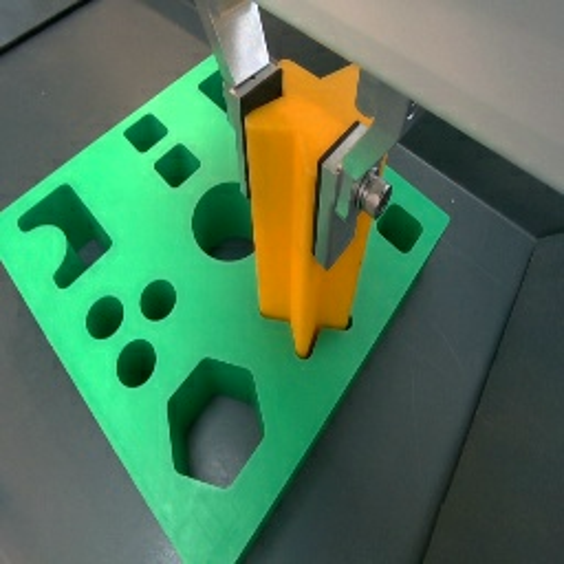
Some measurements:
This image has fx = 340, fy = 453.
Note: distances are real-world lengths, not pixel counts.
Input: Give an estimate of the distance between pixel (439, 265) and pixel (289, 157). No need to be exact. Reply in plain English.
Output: Measured point to point, pixel (439, 265) and pixel (289, 157) are 21cm apart.
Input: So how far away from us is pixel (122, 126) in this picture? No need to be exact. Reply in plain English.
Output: The distance from the camera to pixel (122, 126) is 28cm.
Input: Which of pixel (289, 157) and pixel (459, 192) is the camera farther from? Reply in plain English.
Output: Between pixel (289, 157) and pixel (459, 192), the more distant from the lens is pixel (459, 192).
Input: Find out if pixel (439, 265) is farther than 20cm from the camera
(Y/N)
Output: Y.
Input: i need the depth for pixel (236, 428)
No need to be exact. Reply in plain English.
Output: From the lens, pixel (236, 428) is about 23cm away.
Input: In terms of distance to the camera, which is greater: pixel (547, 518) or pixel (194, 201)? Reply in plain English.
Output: Between pixel (547, 518) and pixel (194, 201), the more distant from the lens is pixel (194, 201).
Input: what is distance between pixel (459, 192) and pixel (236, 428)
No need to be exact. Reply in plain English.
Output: The 3D distance between pixel (459, 192) and pixel (236, 428) comes to 26cm.
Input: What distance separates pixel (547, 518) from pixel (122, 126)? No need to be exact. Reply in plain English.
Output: Between pixel (547, 518) and pixel (122, 126), the distance is 34cm.
